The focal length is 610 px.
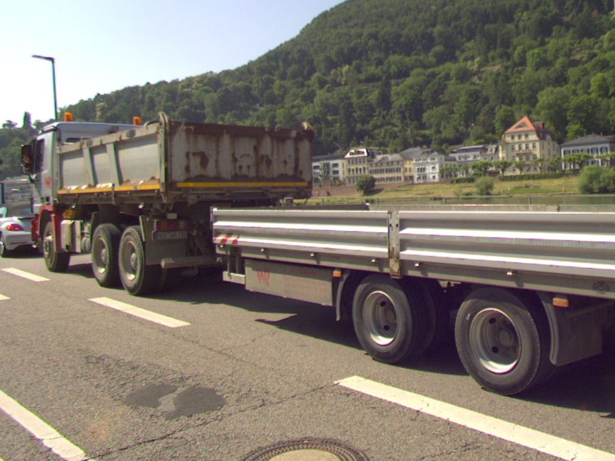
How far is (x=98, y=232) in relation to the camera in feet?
36.1

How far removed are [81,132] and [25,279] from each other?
3106 millimetres

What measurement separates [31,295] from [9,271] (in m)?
4.48

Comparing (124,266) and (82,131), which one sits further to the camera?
(82,131)

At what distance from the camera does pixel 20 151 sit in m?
14.1

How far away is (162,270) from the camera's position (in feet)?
32.3

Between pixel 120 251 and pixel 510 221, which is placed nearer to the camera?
pixel 510 221

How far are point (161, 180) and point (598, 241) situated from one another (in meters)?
6.58

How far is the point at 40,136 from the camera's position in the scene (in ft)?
45.8

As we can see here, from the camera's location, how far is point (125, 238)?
32.9ft

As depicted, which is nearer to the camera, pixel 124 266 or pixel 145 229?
pixel 145 229

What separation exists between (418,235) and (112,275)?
23.4ft

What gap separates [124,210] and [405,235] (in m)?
6.50

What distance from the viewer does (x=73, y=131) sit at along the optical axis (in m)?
13.5

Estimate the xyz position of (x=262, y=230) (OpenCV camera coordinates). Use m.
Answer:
(-0.47, -0.01, 6.78)

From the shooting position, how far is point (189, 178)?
29.2 ft

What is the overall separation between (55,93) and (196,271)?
20218mm

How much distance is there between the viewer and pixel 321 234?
5.92m

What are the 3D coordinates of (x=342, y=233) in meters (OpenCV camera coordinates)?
(0.33, 0.03, 5.68)

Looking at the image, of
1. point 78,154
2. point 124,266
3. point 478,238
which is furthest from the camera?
point 78,154

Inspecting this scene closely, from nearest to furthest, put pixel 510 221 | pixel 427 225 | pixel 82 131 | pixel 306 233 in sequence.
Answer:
pixel 306 233 < pixel 510 221 < pixel 427 225 < pixel 82 131

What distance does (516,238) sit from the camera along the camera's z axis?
4128mm

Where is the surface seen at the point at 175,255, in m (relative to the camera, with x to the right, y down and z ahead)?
(-1.96, 0.35, 9.64)
